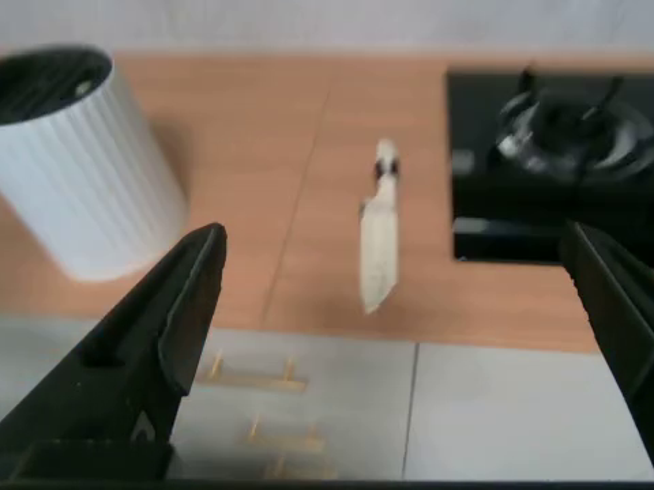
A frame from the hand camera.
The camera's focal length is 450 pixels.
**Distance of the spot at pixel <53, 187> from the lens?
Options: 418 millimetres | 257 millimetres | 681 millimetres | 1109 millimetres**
418 millimetres

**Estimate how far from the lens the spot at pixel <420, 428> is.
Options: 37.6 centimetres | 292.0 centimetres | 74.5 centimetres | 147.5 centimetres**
37.6 centimetres

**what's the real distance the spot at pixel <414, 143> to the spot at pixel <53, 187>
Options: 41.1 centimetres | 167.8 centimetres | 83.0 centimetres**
41.1 centimetres

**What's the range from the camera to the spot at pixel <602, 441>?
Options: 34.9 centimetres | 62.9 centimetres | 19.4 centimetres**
34.9 centimetres

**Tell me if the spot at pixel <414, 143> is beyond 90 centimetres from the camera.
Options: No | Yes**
No

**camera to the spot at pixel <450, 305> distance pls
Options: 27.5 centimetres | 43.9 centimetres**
43.9 centimetres

